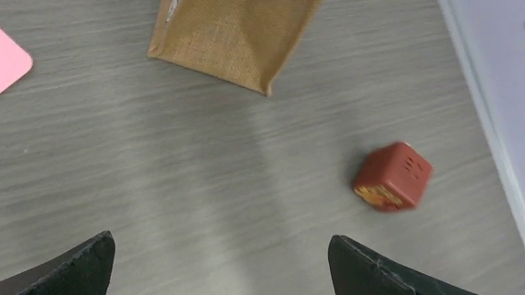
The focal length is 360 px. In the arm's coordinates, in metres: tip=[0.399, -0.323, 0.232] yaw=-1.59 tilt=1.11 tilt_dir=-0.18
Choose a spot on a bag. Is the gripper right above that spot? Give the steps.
Bag: pixel (230, 28)
Spot straight below the gripper: (158, 262)
Error right in the picture ~ 0.057 m
Error up in the picture ~ 0.233 m
Picture right, in the arm's axes = (cos(yaw), sin(yaw)) = (cos(-1.59), sin(-1.59)) = (-0.019, -1.000)
Picture up, in the arm's axes = (-sin(yaw), cos(yaw)) = (1.000, -0.019)
Move = error right * picture right + error up * picture up = 0.057 * (-0.019, -1.000) + 0.233 * (1.000, -0.019) = (0.232, -0.061) m
New position = tip + move = (0.399, -0.323) + (0.232, -0.061) = (0.631, -0.384) m
Length of the move = sqrt(0.232**2 + (-0.061)**2) = 0.240 m
Lined up (within 0.02 m)? 0.240 >= 0.02, so no
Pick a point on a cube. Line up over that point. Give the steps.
Cube: pixel (391, 180)
Spot straight below the gripper: (158, 262)
Error right in the picture ~ 0.229 m
Error up in the picture ~ 0.085 m
Picture right, in the arm's axes = (cos(yaw), sin(yaw)) = (cos(-1.59), sin(-1.59)) = (-0.019, -1.000)
Picture up, in the arm's axes = (-sin(yaw), cos(yaw)) = (1.000, -0.019)
Move = error right * picture right + error up * picture up = 0.229 * (-0.019, -1.000) + 0.085 * (1.000, -0.019) = (0.081, -0.231) m
New position = tip + move = (0.399, -0.323) + (0.081, -0.231) = (0.480, -0.554) m
Length of the move = sqrt(0.081**2 + (-0.231)**2) = 0.245 m
Lined up before moving (within 0.02 m)? 0.245 >= 0.02, so no
